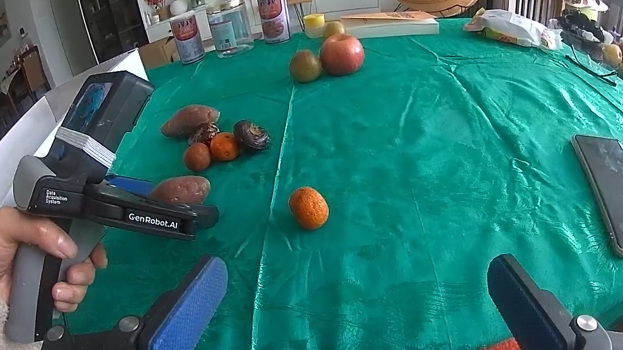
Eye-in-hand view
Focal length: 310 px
- Would choosing the red apple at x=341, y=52 be an error if the request was for whichever of the red apple and the phone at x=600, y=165 is further right in the image?
- yes
- If the red apple shifted slightly right in the frame, would the horizontal distance between the red apple and the phone shrink?
- yes
- A list sorted from nearest to farthest from the camera puts the red apple before the phone. Is that order wrong or correct?
- wrong
- If you slide a sheet of paper up over the printed photo from its bottom edge, which of the phone or the red apple gets hidden first?
- the phone
- A rope from the camera is just long enough to reach the phone. Would it reach the red apple too?
- no
